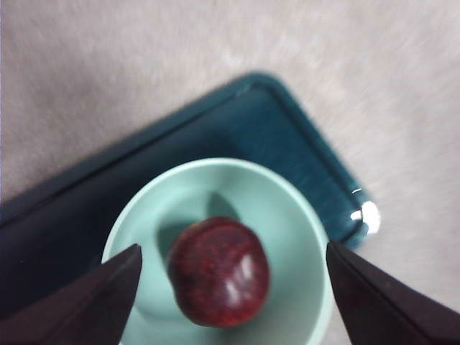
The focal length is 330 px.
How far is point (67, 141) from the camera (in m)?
0.22
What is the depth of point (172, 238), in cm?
22.3
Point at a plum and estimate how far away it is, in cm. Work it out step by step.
Location: (234, 288)
Edges: (202, 220), (236, 325)
Size in pixels = sqrt((236 - 202)^2 + (325 - 220)^2) = 110 px
Physical size ≈ 6.0 cm
Distance from the camera = focal length * physical size / size in pixels = 330 * 6.0 / 110 = 18.0 cm
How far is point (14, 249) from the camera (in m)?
0.20
